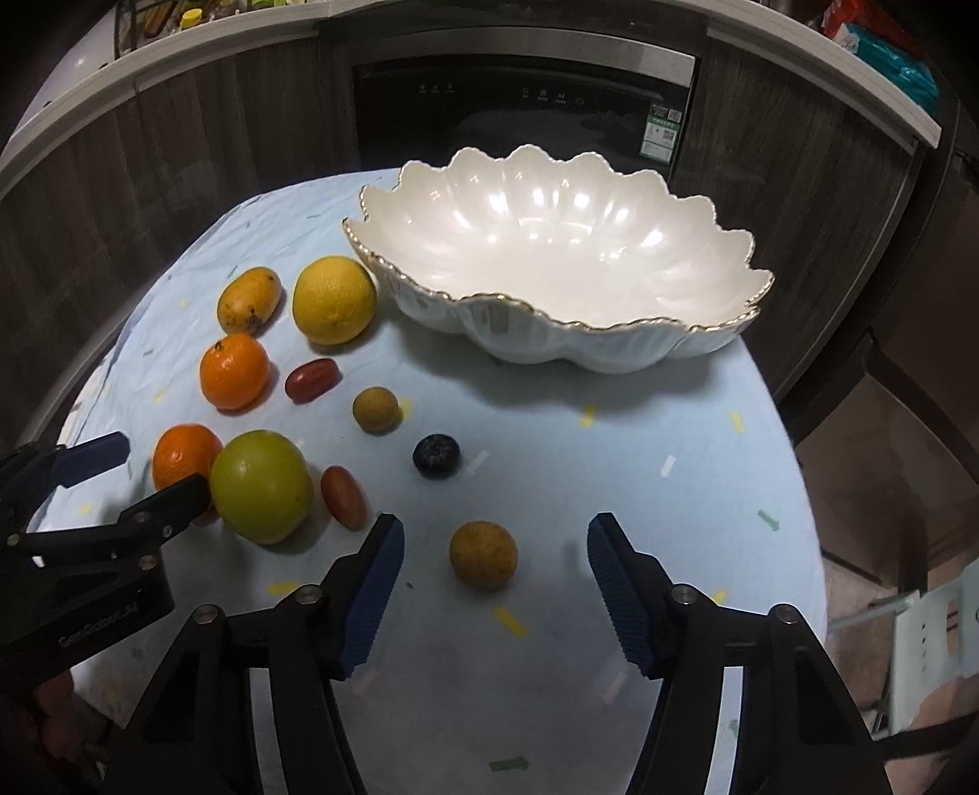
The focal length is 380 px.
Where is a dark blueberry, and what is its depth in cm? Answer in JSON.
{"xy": [436, 457], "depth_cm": 16.6}
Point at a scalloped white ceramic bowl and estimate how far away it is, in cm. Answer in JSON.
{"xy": [532, 255], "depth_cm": 27.7}
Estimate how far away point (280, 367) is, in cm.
21.1
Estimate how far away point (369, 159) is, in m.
0.601
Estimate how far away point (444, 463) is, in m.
0.166
